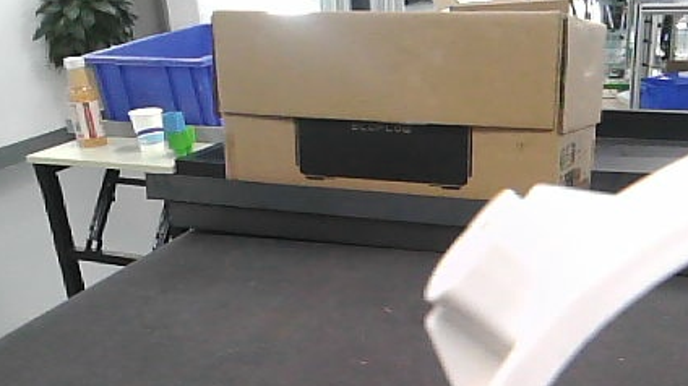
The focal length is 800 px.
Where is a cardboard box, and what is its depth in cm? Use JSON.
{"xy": [417, 104], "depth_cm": 97.2}
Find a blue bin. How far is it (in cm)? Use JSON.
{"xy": [164, 72], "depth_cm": 166.6}
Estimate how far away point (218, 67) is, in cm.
104.1
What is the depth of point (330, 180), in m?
1.046
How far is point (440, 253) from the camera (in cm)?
101.0
